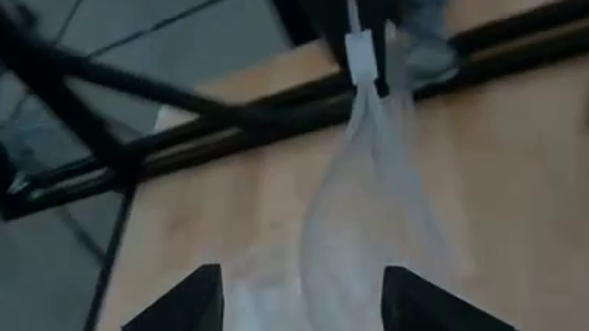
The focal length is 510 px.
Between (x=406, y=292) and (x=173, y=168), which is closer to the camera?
(x=406, y=292)

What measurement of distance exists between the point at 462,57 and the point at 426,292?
0.544 metres

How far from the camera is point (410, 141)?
55.8 cm

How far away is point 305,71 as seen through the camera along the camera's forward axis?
70.3 centimetres

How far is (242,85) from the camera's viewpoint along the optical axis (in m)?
0.744

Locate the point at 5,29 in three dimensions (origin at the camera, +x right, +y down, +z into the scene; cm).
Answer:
(-31.7, -15.0, 54.0)

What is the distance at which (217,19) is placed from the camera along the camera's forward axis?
2455mm

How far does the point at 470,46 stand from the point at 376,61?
48.1 cm

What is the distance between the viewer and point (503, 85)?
22.07 inches

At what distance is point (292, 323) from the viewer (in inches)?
18.35

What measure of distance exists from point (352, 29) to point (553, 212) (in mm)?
358

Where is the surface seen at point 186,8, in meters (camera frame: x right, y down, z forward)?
(-0.572, -0.816, 2.671)

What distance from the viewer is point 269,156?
0.635m

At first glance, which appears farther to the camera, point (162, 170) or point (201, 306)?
point (162, 170)

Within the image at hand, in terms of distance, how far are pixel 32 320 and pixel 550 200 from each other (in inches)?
67.77

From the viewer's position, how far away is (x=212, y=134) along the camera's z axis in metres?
0.689

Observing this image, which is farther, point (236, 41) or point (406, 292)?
point (236, 41)

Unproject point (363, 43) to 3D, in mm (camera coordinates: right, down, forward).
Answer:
(20, -36, 156)

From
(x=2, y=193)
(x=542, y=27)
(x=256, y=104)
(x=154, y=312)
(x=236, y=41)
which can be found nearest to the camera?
(x=154, y=312)

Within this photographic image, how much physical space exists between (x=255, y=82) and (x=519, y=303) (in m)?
0.464

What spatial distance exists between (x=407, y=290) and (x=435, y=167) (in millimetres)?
451

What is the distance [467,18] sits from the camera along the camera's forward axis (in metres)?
0.641

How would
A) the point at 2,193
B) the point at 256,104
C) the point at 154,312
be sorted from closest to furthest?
the point at 154,312
the point at 256,104
the point at 2,193
